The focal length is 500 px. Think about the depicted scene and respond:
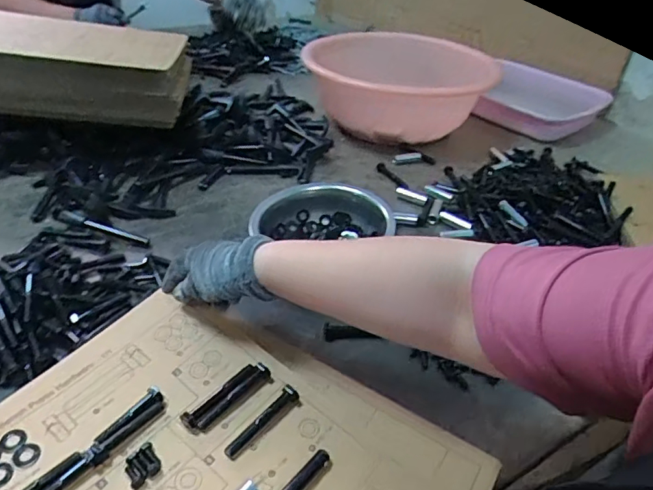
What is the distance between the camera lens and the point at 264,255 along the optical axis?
1.418 ft

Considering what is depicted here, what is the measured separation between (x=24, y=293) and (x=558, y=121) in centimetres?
98.7

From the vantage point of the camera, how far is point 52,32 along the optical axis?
922 mm

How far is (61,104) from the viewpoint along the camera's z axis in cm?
75.0

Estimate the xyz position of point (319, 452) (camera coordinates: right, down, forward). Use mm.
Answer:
(-5, 164, 393)

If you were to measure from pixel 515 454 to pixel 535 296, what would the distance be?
0.714 ft

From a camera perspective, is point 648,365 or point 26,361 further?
point 26,361

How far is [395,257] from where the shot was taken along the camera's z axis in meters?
0.38

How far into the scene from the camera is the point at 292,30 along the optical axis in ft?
5.09

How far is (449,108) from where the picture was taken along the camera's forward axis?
35.69 inches

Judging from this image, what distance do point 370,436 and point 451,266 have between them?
0.17 m

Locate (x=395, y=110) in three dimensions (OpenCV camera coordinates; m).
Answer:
(0.120, -0.234, 0.870)

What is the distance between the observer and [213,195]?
791 millimetres

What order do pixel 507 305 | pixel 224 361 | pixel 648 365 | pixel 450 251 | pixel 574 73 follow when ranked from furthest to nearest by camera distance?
pixel 574 73, pixel 224 361, pixel 450 251, pixel 507 305, pixel 648 365

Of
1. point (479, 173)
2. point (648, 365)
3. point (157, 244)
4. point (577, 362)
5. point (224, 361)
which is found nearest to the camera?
point (648, 365)

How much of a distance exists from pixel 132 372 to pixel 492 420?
340mm

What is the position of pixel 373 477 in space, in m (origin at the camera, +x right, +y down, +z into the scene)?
(0.037, 0.185, 0.396)

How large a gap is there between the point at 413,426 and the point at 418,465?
0.108ft

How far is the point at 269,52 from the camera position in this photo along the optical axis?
1314mm

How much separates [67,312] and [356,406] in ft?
1.06

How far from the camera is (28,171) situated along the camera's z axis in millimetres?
804

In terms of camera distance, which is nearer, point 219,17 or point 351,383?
point 351,383
